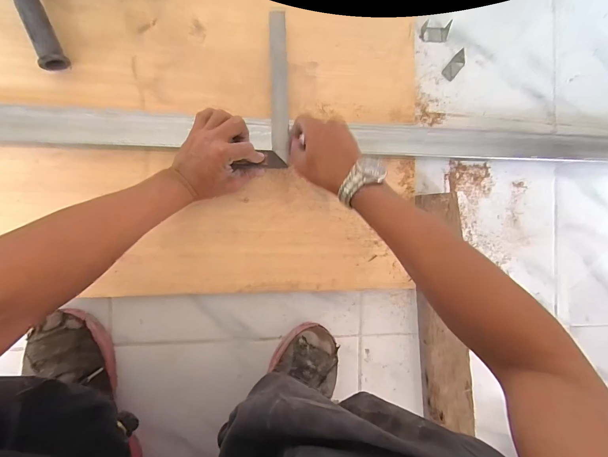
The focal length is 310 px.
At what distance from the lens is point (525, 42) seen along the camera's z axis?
0.58 m

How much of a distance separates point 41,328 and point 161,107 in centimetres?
36.0

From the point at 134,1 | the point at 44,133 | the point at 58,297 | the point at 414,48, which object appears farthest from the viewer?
the point at 414,48

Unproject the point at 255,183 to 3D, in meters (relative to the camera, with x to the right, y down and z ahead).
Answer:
(-0.078, -0.072, 0.494)

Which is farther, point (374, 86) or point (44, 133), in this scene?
point (374, 86)

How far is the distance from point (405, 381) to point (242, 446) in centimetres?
32.2

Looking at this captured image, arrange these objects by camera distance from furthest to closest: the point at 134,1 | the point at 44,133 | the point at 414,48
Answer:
the point at 414,48
the point at 134,1
the point at 44,133

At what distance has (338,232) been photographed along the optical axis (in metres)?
0.52

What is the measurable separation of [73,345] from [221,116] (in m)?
0.38

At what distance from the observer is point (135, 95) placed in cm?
46.9

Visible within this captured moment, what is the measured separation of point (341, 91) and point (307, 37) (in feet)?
0.35

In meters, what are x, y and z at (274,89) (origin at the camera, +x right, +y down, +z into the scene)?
(-0.046, -0.215, 0.476)

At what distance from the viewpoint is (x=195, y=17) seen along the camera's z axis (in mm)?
489

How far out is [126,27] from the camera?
0.47 m

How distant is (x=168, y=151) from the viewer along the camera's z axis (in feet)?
1.51

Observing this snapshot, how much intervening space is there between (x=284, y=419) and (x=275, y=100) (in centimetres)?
42.1

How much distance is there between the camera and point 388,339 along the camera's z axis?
54.1cm

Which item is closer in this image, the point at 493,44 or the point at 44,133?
the point at 44,133

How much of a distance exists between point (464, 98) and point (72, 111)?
64.4 centimetres

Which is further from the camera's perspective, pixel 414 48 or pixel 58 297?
pixel 414 48

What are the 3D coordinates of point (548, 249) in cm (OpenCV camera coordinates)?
(47.0, 4.0, 59.2)

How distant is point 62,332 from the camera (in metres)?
0.43

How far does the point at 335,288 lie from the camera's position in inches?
20.22
